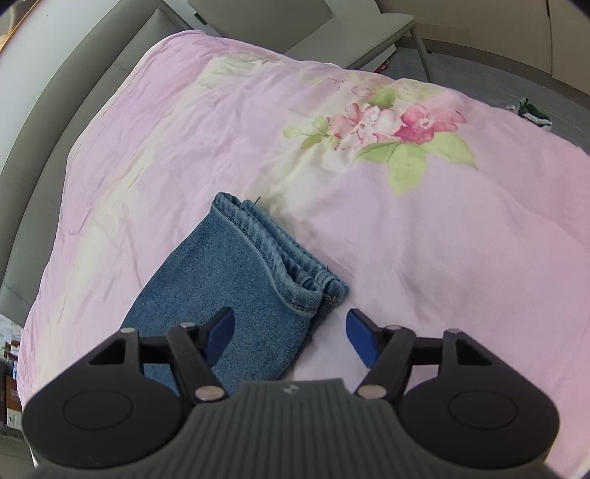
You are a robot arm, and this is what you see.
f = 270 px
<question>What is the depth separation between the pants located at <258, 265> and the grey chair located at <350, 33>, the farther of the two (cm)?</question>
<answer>45.2</answer>
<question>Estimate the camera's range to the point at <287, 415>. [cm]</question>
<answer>5.0</answer>
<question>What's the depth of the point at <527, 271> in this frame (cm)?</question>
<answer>12.3</answer>
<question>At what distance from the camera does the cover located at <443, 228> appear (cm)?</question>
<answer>16.3</answer>
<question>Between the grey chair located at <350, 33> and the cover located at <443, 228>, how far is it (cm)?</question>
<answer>84.4</answer>
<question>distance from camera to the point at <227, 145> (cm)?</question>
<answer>34.0</answer>
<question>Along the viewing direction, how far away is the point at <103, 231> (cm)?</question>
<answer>47.4</answer>
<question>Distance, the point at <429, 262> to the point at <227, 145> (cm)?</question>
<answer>29.0</answer>
